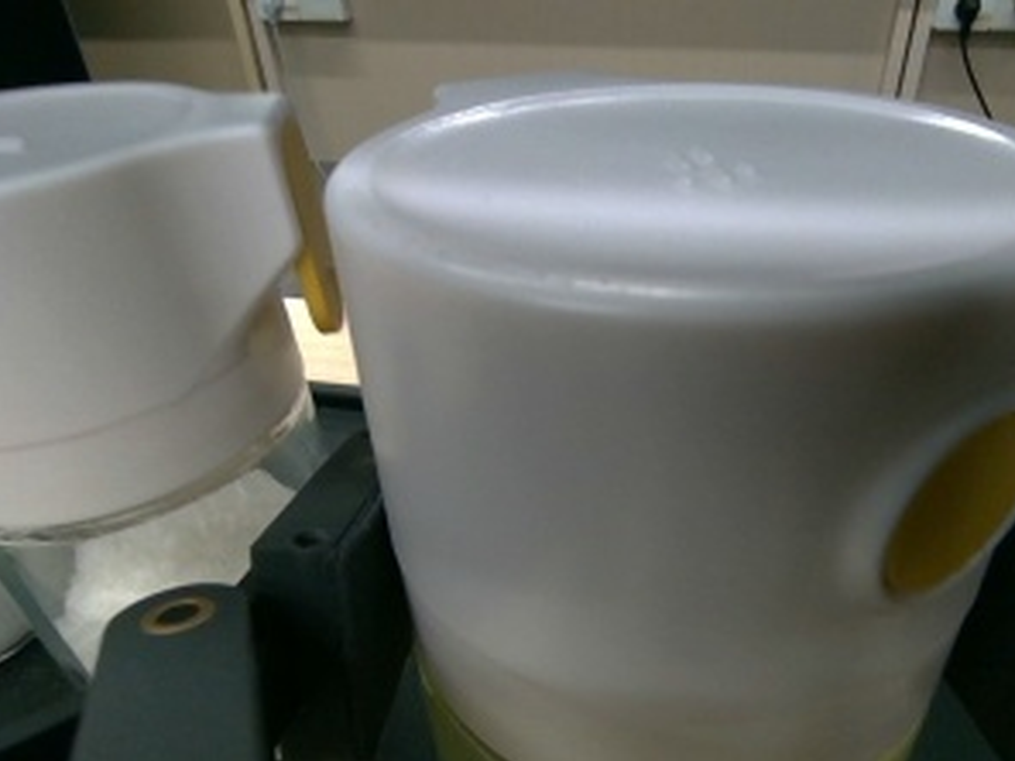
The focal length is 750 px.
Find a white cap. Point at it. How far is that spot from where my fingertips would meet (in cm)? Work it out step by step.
Where the fingertips would meet: pixel (647, 455), depth ~ 11.2 cm
White cap: pixel (84, 365), depth ~ 9.7 cm
Ahead = object depth - fingertip depth = 9.7 - 11.2 = -1.5 cm
Right of the fingertips ~ -7.5 cm
Down from the fingertips ~ -1.3 cm
Straight-line distance = sqrt(ahead**2 + right**2 + down**2) = sqrt((-1.5)**2 + (-7.5)**2 + (-1.3)**2) = 7.8 cm
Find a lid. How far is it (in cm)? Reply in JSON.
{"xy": [608, 193], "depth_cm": 4.6}
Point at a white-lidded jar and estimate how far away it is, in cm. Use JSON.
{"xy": [714, 293], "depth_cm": 3.4}
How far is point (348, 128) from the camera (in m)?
1.52
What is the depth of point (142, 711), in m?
0.05
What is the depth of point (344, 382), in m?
0.30
